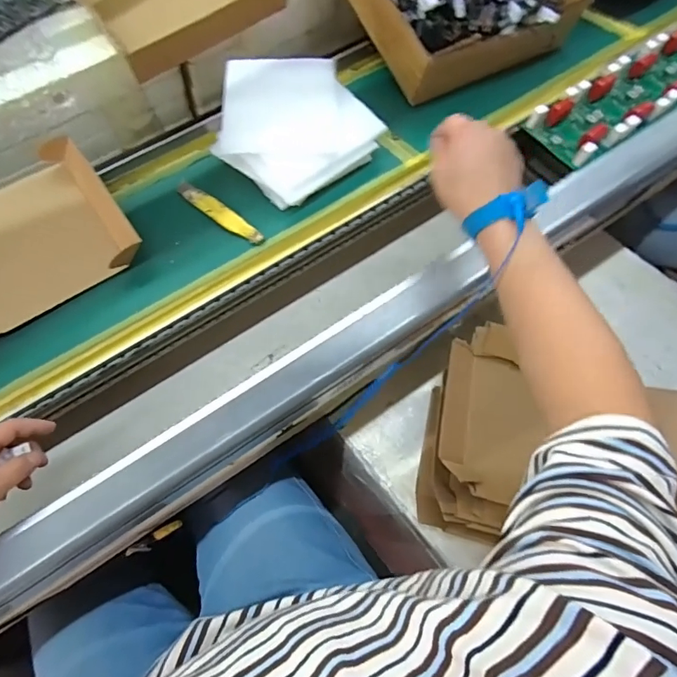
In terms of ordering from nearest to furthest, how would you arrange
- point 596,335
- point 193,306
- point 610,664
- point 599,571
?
point 610,664, point 599,571, point 596,335, point 193,306

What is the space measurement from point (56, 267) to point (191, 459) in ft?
0.92

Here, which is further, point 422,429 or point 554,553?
point 422,429

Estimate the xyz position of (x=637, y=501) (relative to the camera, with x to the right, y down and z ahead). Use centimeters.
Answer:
(18.1, 10.1, 31.1)

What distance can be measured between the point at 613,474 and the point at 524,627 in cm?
13.4

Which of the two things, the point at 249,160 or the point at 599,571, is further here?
the point at 249,160

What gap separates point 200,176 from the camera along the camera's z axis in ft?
1.74

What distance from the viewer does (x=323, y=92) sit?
52.3cm

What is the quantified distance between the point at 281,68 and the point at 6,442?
1.608ft

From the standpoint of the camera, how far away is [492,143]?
0.42 metres

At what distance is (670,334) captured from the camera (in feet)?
2.41

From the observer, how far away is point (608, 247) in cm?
78.9

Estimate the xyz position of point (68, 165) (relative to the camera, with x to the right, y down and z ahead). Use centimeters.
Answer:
(-30.1, -19.1, 47.7)

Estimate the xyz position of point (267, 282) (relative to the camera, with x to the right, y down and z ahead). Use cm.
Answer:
(-8.3, -6.3, 51.1)

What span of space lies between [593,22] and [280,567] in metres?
0.80

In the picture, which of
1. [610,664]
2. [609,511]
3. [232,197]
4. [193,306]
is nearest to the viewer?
[610,664]

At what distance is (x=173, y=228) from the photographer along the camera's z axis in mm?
496

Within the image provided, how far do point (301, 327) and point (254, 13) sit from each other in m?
0.39

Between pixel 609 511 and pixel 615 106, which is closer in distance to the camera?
pixel 609 511

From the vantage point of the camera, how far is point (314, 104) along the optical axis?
20.40 inches

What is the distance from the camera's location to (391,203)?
1.809ft

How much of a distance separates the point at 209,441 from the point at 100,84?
47.4cm

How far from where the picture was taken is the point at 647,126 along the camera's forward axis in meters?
0.61
